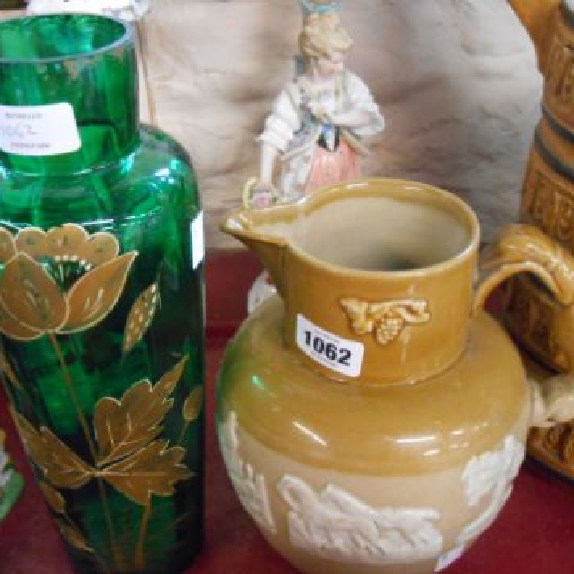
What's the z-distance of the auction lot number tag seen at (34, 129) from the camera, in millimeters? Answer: 503 mm.
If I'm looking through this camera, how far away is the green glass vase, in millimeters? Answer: 521 mm.
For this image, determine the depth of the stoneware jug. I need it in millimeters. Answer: 536 mm.
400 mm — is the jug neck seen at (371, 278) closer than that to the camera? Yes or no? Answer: No.
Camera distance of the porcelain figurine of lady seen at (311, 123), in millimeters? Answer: 733 mm.
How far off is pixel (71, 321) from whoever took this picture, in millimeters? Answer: 529 mm.
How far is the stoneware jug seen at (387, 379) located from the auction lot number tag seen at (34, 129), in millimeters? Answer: 183 mm.
